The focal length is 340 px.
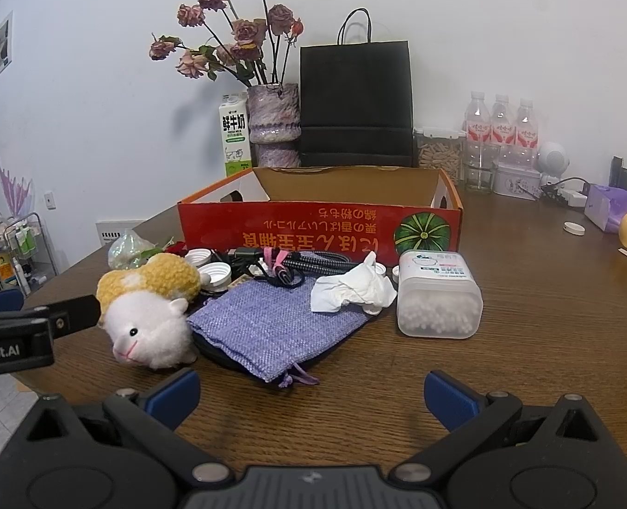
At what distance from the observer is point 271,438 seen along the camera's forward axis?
0.590 feet

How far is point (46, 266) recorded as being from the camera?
1.539 m

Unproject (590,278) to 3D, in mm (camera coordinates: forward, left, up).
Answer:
(323, -343, -18)

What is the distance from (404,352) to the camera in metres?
0.243

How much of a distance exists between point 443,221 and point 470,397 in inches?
10.22

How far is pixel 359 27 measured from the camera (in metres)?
0.722

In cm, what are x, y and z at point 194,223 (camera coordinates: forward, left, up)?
(39.8, 14.4, 3.9)

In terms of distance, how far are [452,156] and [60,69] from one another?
5.027 ft

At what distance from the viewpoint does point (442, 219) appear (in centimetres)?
32.6

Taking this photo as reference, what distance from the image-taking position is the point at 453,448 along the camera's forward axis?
2.33 inches

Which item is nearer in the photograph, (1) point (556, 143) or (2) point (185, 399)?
(2) point (185, 399)

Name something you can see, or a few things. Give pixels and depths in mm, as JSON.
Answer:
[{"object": "crumpled white tissue", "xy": [352, 290], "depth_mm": 263}, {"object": "purple woven pouch", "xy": [276, 322], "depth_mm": 239}]

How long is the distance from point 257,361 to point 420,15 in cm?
85.4

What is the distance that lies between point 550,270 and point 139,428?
0.432 metres

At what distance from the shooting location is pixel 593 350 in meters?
0.215

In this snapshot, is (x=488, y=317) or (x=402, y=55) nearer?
(x=488, y=317)

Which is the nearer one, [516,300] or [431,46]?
[516,300]

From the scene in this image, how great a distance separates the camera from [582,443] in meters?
0.049
